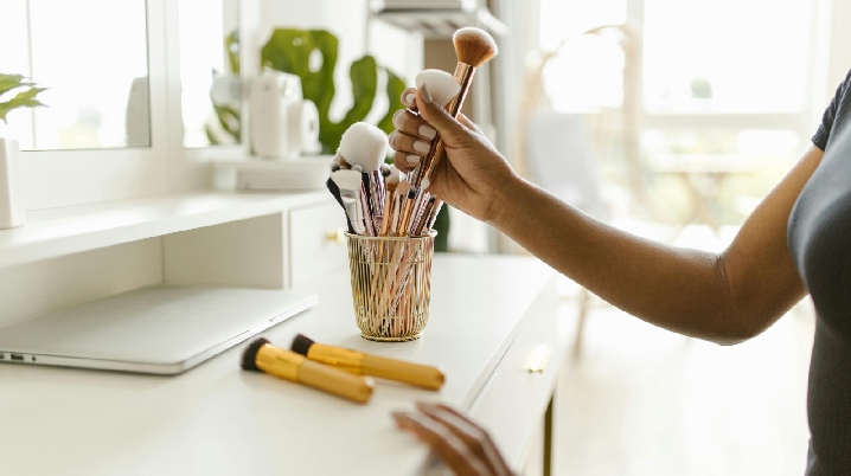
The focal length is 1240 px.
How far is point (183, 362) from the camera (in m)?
1.151
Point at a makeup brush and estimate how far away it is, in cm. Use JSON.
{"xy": [464, 74], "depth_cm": 123.5}
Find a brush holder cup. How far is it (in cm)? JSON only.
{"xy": [391, 284], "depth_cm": 123.2}
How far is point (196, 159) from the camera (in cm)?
175.4
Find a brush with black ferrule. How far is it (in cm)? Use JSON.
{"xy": [370, 364], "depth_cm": 109.9}
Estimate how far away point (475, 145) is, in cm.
124.6
